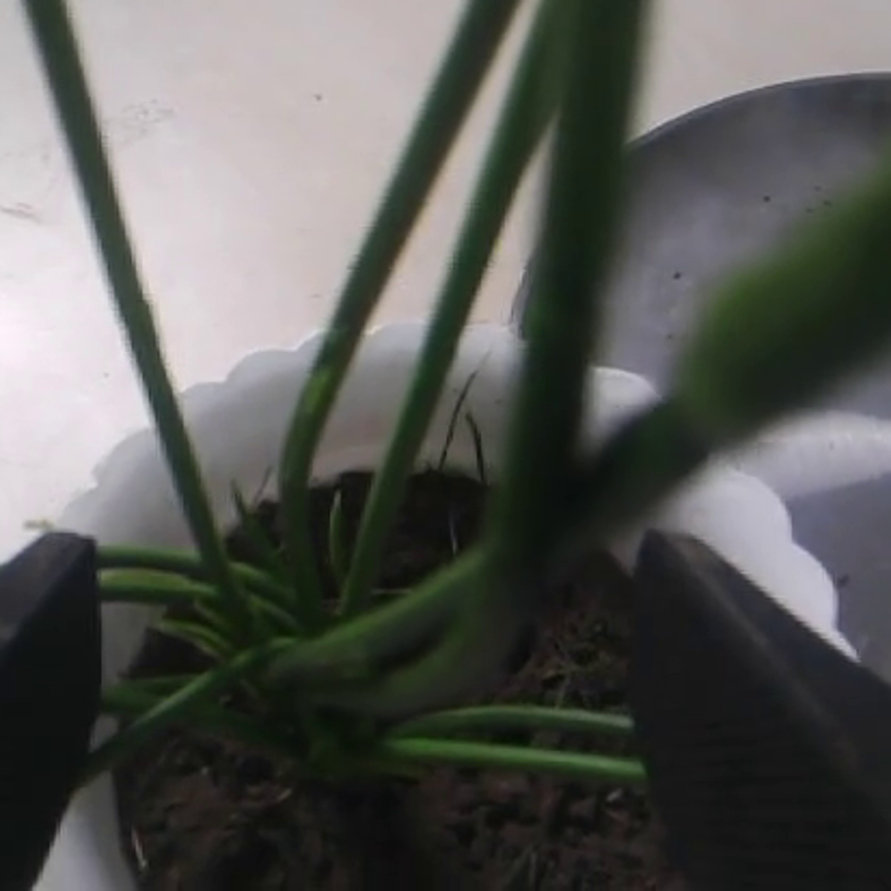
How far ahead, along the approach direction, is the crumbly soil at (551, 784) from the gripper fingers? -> roughly 3.0 cm
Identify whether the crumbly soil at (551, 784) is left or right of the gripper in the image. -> right
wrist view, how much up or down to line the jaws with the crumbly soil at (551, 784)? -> 5.4 cm down
